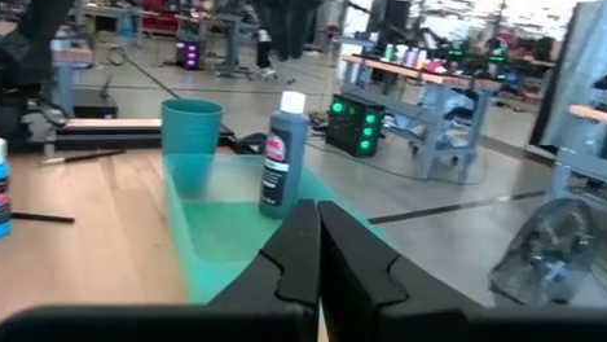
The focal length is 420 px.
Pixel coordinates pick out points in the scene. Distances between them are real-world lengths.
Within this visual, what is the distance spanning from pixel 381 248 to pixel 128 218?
47.8cm

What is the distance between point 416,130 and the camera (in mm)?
4083

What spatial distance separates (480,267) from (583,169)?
1.068m

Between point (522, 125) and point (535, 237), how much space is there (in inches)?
178.91

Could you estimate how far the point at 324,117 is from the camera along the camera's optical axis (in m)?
4.555

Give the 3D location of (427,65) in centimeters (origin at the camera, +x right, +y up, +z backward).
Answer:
(103.3, 88.7, -352.7)

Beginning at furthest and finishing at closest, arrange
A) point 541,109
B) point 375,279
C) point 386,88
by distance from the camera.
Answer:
point 541,109
point 386,88
point 375,279

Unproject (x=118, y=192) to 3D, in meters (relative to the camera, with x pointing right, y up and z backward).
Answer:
(-0.251, -0.029, -0.556)

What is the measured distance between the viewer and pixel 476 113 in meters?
3.624

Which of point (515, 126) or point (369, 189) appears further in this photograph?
point (515, 126)

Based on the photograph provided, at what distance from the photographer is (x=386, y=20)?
399.0 centimetres

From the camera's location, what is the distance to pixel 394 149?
4.254 metres

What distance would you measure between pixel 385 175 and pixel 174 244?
307.7cm

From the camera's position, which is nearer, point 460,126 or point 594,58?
point 460,126

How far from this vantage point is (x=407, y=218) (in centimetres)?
271.9

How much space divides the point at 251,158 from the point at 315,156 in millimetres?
3091

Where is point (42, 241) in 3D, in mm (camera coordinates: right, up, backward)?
(-272, -73, -424)

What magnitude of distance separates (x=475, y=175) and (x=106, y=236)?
12.449ft

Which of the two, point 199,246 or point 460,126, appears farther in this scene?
point 460,126

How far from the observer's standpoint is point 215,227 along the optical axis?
51.5cm

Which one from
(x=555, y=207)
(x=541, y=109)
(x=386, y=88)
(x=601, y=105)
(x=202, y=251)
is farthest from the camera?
(x=541, y=109)

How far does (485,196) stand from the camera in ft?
10.952

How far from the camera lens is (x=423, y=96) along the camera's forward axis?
3.628 meters
